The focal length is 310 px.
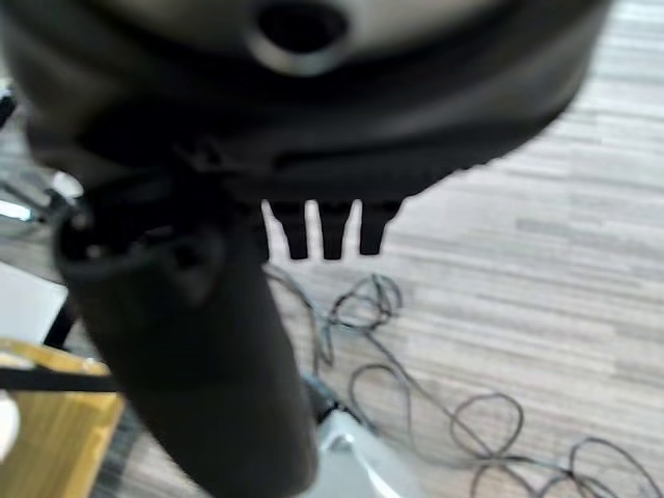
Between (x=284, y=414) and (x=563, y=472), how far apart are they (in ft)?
1.829

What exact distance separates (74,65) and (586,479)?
2.160ft

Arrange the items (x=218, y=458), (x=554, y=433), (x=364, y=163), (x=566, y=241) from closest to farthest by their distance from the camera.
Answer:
1. (x=364, y=163)
2. (x=218, y=458)
3. (x=554, y=433)
4. (x=566, y=241)

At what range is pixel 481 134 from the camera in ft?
0.185

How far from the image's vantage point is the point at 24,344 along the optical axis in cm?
53.6

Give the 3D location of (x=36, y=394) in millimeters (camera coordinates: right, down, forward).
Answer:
(-466, 218, 487)

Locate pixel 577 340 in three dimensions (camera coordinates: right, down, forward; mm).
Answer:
(397, 136, 504)

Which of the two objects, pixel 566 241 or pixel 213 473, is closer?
pixel 213 473

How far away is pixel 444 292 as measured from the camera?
566mm

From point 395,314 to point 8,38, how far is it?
1.842 ft

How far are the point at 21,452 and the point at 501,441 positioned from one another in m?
0.729

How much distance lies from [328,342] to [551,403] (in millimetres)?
361

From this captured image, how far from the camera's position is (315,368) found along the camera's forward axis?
551 mm

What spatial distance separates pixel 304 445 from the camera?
0.112 metres

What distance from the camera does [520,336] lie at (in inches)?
20.44

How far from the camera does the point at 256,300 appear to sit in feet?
0.266

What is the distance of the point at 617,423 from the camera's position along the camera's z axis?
1.493ft

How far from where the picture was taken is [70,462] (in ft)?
1.483

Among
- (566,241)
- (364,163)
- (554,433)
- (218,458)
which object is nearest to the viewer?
(364,163)

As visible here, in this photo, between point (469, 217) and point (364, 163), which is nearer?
point (364, 163)

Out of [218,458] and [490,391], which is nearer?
[218,458]

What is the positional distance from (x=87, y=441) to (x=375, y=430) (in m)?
0.435

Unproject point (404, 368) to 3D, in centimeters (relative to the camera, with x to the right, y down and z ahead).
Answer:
(12.3, 18.9, 52.8)
